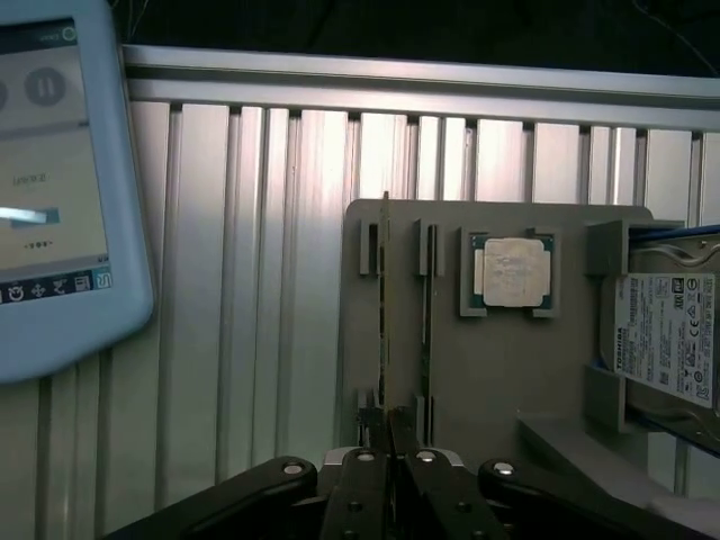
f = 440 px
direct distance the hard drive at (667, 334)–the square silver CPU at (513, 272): 8.8 centimetres
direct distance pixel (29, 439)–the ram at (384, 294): 25.5 centimetres
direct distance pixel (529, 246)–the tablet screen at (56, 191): 29.2 centimetres
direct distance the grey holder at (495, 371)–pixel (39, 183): 30.7 centimetres
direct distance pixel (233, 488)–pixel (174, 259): 23.1 centimetres
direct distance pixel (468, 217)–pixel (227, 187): 16.3 centimetres
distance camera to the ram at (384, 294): 29.1 centimetres
